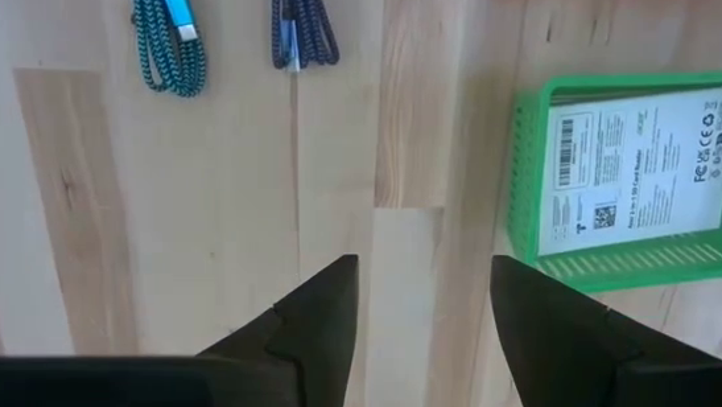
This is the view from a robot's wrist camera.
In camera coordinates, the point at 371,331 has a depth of 0.28 m.
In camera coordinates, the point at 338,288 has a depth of 0.08 m.
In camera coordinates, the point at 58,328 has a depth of 0.26 m.
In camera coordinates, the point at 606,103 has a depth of 0.21 m.
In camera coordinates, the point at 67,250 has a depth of 0.25 m.
